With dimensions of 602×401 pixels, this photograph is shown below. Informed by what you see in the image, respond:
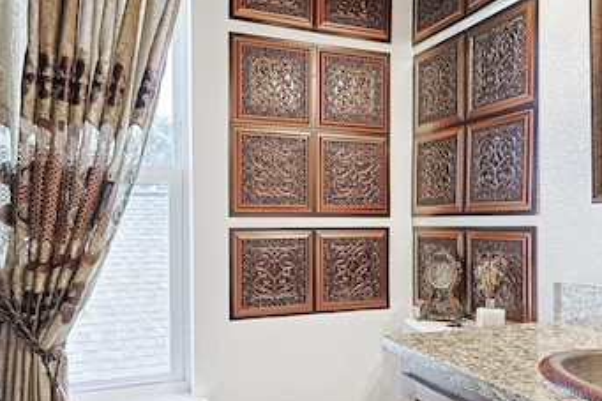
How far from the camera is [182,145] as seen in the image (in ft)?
6.04

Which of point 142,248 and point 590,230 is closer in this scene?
point 590,230

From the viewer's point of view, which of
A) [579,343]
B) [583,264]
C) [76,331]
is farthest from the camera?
[76,331]

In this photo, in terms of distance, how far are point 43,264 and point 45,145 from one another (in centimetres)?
32

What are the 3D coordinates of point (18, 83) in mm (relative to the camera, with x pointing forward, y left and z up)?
(1443, 773, 317)

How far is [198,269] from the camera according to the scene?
1761 mm

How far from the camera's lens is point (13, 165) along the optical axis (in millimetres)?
1428

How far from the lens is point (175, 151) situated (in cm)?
184

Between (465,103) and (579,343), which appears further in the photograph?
(465,103)

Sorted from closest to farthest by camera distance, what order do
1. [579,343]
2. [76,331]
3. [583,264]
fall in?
[579,343], [583,264], [76,331]

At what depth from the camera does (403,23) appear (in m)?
2.09

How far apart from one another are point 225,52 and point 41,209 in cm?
80

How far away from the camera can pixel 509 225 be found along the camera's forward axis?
5.14 feet

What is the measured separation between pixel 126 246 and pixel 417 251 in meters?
1.09

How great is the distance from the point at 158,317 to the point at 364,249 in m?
0.81

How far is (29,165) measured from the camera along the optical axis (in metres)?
1.42

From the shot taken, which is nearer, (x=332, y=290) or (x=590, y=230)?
(x=590, y=230)

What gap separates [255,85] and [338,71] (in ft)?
1.11

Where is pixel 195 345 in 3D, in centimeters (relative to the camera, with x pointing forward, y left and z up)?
(176, 36, -50)

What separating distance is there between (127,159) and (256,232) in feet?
1.71

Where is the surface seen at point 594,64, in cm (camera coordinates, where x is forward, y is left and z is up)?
(129, -73, 34)

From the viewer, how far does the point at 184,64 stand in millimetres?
1843

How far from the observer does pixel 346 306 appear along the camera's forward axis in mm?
1969
